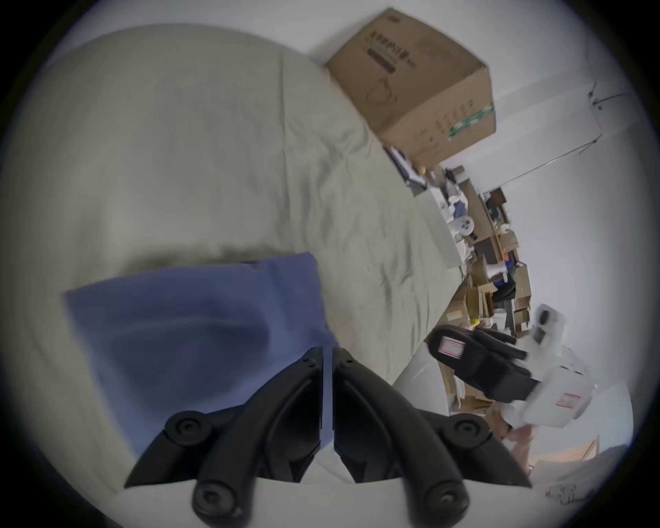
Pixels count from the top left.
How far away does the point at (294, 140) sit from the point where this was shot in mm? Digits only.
280
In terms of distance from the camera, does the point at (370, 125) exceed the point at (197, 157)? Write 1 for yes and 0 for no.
1
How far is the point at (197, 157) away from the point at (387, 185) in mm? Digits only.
433
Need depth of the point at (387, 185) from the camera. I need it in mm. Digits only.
468
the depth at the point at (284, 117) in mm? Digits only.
284
